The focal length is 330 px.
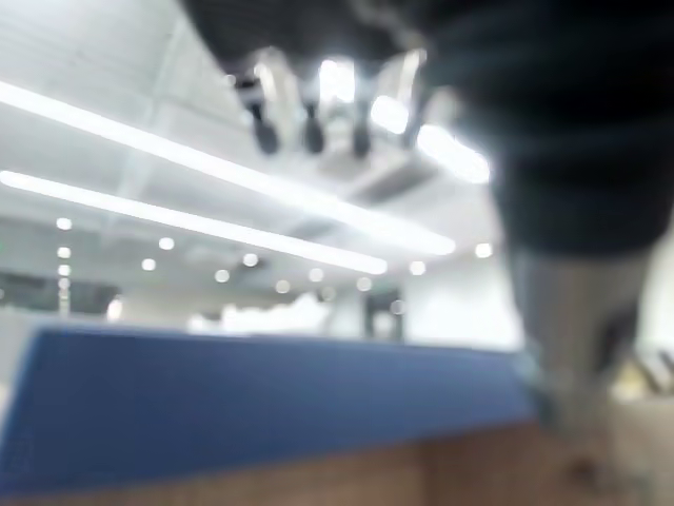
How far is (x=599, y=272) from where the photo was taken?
0.330ft

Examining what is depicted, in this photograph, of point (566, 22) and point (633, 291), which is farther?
point (633, 291)

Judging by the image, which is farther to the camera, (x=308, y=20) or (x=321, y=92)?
(x=321, y=92)

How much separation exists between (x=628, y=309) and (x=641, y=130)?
0.06 metres

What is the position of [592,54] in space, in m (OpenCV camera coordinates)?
(0.053, -0.047, 0.071)

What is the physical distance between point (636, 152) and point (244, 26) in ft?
0.33

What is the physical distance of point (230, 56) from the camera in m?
0.09

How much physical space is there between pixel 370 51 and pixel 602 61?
5.3cm

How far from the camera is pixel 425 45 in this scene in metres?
0.08

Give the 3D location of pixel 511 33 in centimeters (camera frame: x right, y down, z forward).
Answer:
(3.7, -5.2, 7.2)

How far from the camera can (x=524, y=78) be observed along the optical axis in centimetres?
7.6

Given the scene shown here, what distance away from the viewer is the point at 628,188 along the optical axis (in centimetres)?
8.5

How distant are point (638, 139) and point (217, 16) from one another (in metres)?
0.10

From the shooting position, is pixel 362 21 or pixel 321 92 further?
pixel 321 92

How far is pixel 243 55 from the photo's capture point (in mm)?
87

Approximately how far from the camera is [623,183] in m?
0.09

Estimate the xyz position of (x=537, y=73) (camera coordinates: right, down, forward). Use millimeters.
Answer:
(44, -45, 75)

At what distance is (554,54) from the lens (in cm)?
7.2

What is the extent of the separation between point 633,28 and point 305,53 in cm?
7.3

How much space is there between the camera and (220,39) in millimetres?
83

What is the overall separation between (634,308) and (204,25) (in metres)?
0.15
